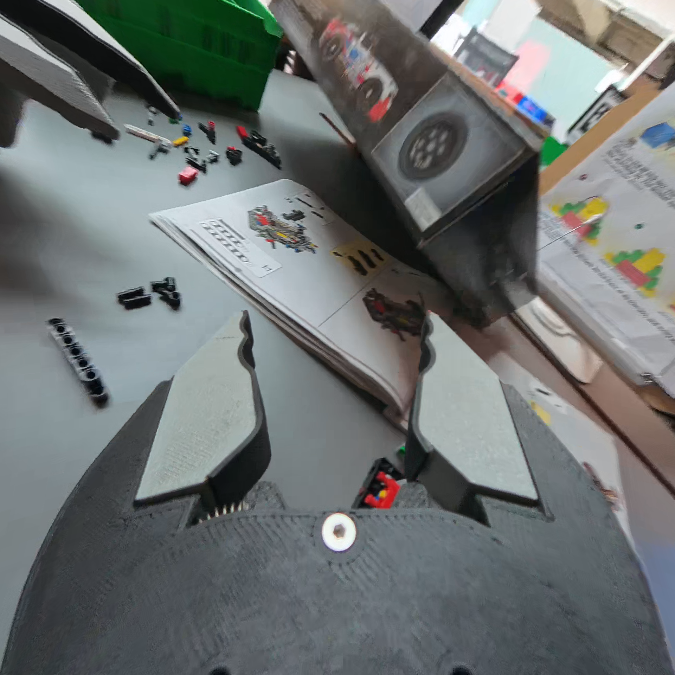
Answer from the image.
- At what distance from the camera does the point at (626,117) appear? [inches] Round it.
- 13 in
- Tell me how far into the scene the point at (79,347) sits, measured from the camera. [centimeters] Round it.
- 15 cm
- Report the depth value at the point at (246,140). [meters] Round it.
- 0.36 m
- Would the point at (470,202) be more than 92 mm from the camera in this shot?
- yes
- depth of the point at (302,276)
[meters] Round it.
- 0.26 m
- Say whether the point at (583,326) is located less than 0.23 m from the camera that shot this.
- no
